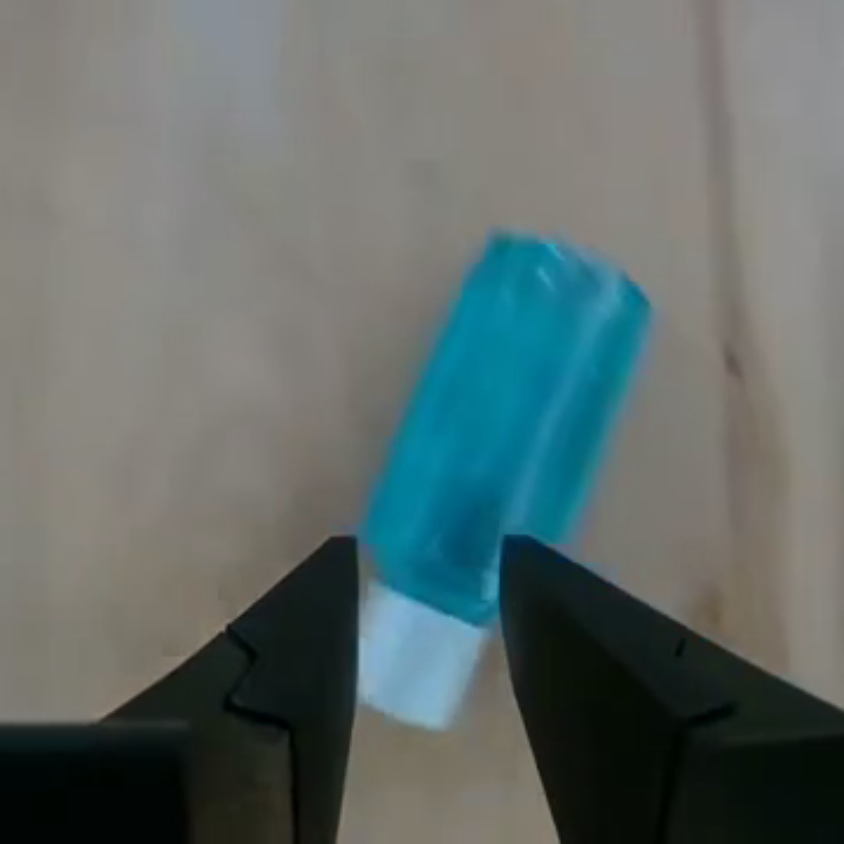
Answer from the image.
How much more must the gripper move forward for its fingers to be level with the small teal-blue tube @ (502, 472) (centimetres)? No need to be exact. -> around 3 cm
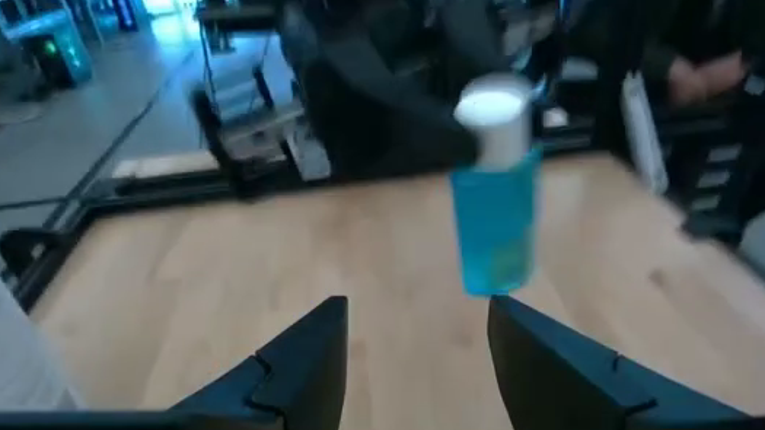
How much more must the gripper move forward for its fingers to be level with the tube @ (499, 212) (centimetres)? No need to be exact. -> around 7 cm
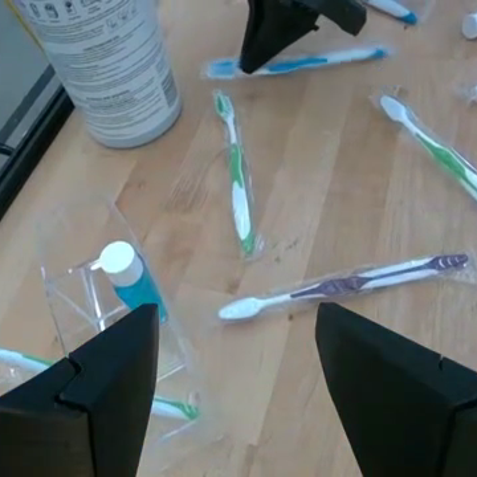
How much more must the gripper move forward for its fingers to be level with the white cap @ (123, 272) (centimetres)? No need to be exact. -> around 14 cm
